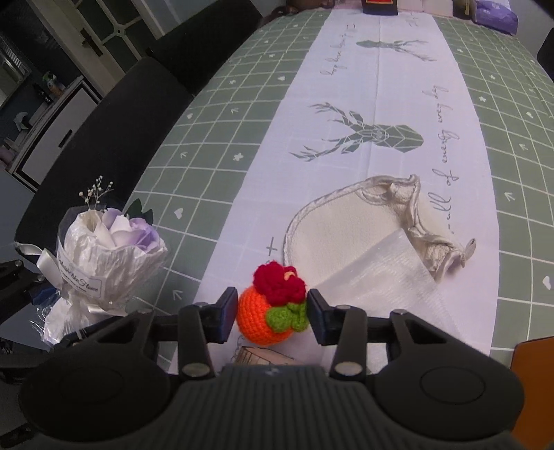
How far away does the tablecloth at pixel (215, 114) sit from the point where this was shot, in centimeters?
The tablecloth at pixel (215, 114) sits about 39.4 cm away.
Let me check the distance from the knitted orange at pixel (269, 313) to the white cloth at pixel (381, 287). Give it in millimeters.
I get 109 mm.
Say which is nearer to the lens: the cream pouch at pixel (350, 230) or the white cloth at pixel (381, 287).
The white cloth, I think.
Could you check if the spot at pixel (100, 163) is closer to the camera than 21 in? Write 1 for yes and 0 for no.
1
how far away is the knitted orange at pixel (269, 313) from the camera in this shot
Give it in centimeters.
Looks like 13.4 cm.
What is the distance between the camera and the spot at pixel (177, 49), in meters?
About 0.419 m.
